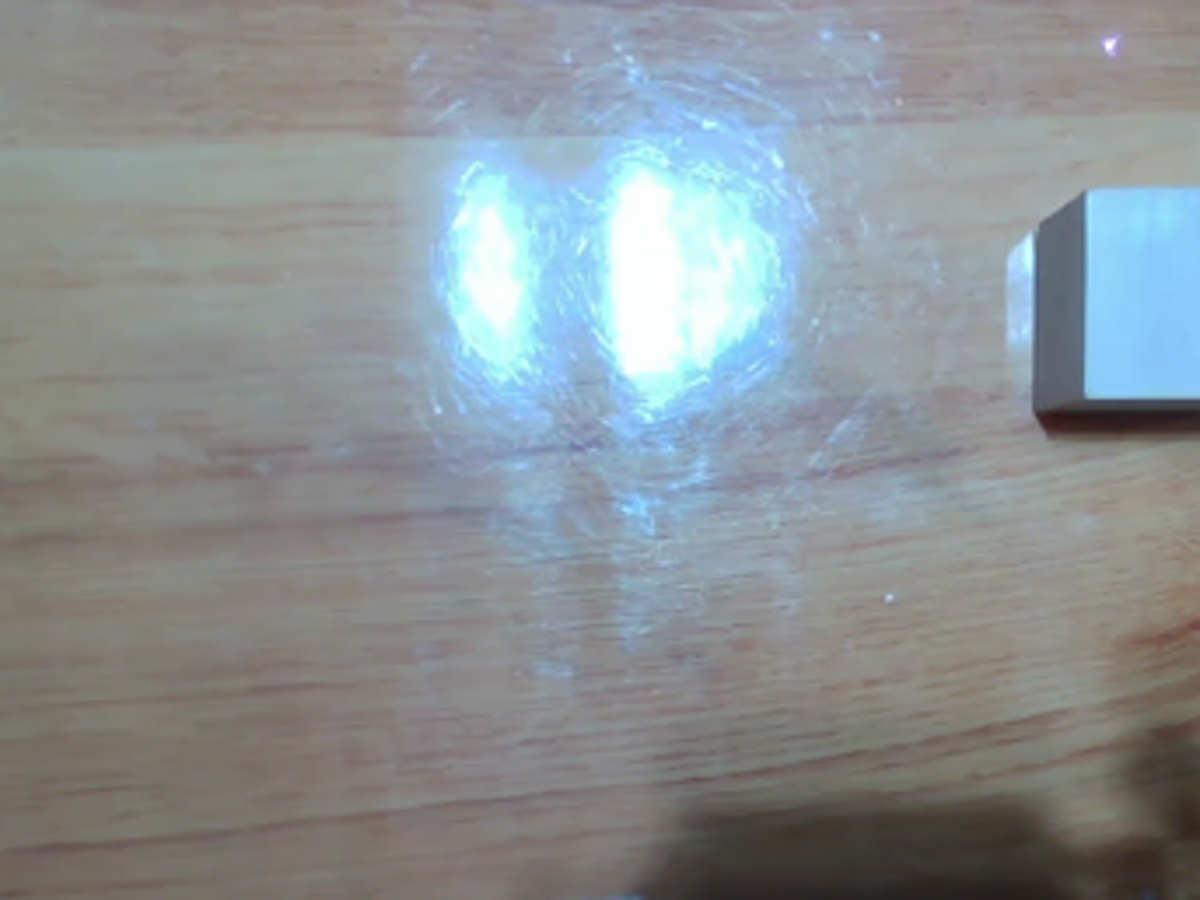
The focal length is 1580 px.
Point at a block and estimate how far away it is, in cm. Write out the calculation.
Location: (1166, 260)
Edges: (1161, 190), (1161, 407)
Apparent size = 407 - 190 = 217 px
Real size ≈ 5.1 cm
Depth = focal length × real size / apparent size = 1580 × 5.1 / 217 = 37.1 cm
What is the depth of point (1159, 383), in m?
0.377
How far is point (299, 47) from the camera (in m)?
0.424
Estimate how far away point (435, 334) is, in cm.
42.6
